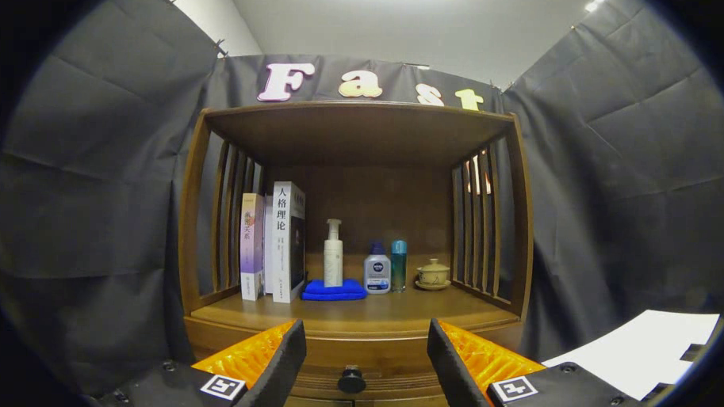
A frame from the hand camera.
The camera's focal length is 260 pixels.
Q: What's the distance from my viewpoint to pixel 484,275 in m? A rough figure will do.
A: 0.47 m or so.
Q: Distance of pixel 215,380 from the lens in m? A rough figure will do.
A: 0.06 m, roughly.
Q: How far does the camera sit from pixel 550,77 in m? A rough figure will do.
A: 1.01 m or so.
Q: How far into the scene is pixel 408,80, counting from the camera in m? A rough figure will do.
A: That's 1.49 m.
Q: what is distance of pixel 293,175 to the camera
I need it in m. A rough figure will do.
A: I'd estimate 0.71 m.
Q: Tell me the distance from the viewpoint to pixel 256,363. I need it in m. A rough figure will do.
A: 0.09 m from the camera.
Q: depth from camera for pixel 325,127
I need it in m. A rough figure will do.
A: Estimated at 0.46 m.
